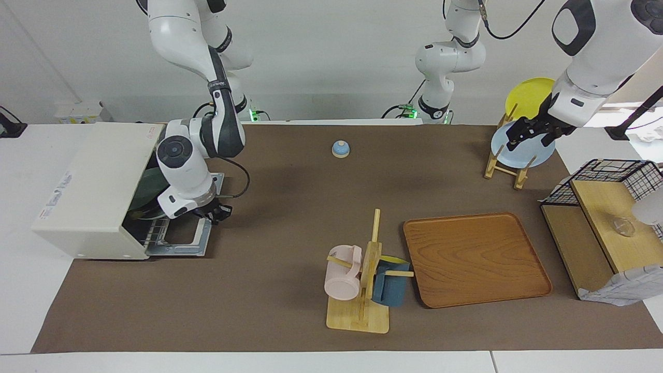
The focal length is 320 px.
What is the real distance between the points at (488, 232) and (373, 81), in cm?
116.4
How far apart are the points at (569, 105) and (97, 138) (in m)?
1.138
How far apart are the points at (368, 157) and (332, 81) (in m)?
0.843
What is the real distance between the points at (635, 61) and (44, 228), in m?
1.205
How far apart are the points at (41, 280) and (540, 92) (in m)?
1.638
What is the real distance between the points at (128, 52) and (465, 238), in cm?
178.5
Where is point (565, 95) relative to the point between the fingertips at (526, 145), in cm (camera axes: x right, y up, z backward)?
-4.7, 6.7, 19.3
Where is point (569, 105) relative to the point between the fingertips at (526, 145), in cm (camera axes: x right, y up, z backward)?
-4.5, 4.6, 20.0
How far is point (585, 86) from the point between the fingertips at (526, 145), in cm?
22.6
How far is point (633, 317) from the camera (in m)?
0.848
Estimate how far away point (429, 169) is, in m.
1.126
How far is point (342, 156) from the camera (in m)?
1.144
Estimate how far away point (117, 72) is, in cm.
169.8
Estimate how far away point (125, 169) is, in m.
0.844
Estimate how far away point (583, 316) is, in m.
0.846
